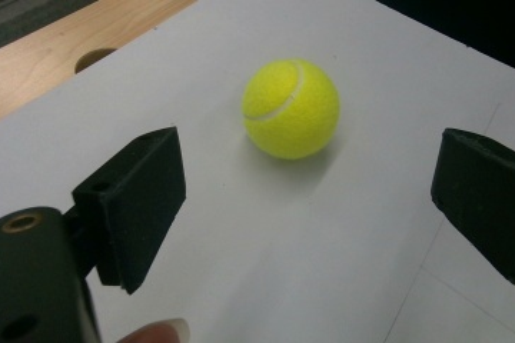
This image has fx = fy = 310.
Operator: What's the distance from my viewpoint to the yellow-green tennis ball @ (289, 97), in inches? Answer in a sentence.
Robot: The yellow-green tennis ball @ (289, 97) lies at roughly 7.2 inches from the camera.
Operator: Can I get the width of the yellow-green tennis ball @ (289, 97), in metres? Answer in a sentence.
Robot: Width-wise, the yellow-green tennis ball @ (289, 97) comes in at 0.060 metres.
